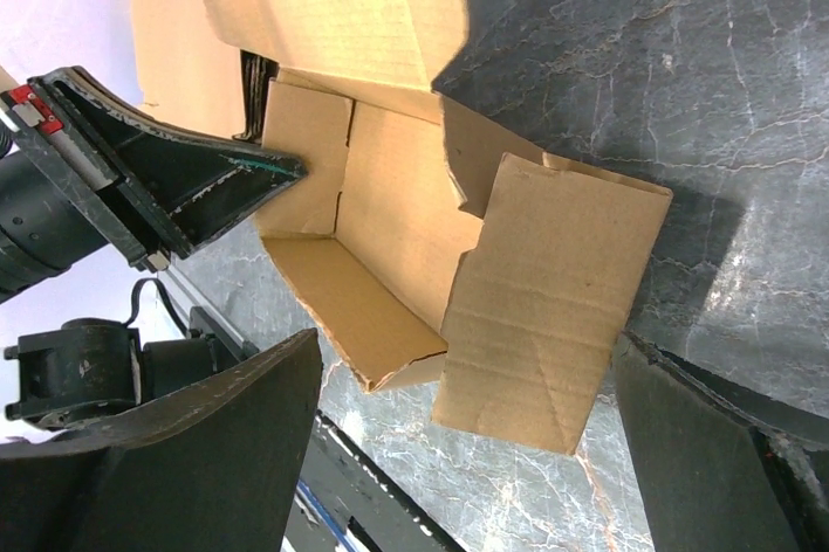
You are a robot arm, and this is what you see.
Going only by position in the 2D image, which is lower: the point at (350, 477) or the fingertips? The point at (350, 477)
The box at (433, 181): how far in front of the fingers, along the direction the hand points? 10cm
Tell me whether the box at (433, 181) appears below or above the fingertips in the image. Above
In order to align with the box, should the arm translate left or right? Left
